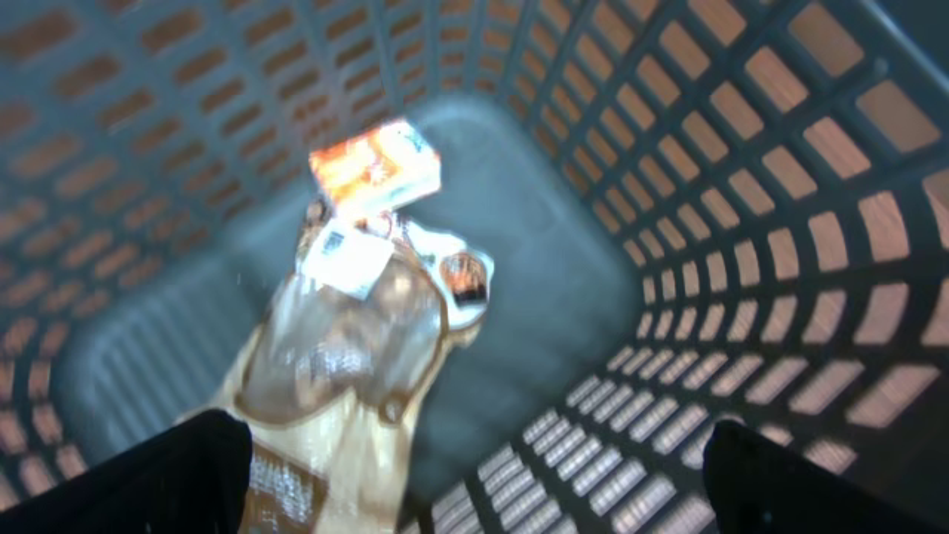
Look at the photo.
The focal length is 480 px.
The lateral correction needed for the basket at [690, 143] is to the right.
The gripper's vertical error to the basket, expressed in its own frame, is 2.4 cm up.
